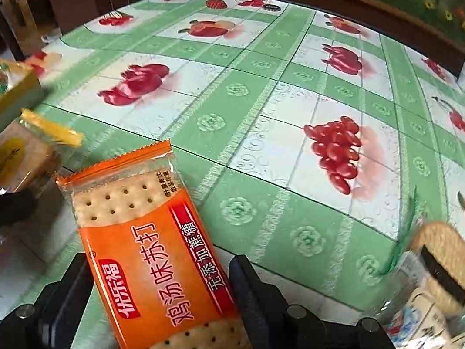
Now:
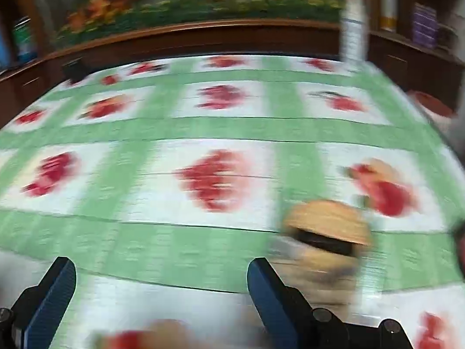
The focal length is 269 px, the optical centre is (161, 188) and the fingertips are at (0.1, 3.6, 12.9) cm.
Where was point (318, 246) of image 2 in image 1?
[441, 282]
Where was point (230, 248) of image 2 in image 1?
[353, 246]
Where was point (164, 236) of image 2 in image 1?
[276, 202]
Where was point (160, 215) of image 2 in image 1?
[274, 173]
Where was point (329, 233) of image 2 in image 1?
[452, 272]
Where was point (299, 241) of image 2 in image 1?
[427, 269]
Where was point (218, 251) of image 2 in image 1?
[339, 246]
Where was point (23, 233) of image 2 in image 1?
[91, 145]
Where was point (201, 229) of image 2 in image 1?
[321, 208]
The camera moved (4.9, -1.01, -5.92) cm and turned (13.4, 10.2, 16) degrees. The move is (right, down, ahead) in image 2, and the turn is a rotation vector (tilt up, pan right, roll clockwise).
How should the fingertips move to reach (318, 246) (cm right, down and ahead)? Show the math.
Match in image 1: (441, 282)
Lens distortion: too large to triangulate
Depth: about 17.0 cm
Right of the camera: about 11.6 cm
Down from the camera: about 4.3 cm
Offset = (right, down, depth) - fingertips = (11.6, 4.3, 17.0) - (0.1, 3.6, 12.9) = (11.5, 0.7, 4.1) cm
Would closing now pinch that exact spot? no
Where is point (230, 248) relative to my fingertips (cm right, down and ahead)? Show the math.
Match in image 1: (353, 246)
Lens distortion: too large to triangulate
Depth: about 20.5 cm
Right of the camera: about 5.5 cm
Down from the camera: about 4.7 cm
Offset = (right, down, depth) - fingertips = (5.5, 4.7, 20.5) - (0.1, 3.6, 12.9) = (5.4, 1.1, 7.6) cm
Would closing now pinch that exact spot? no
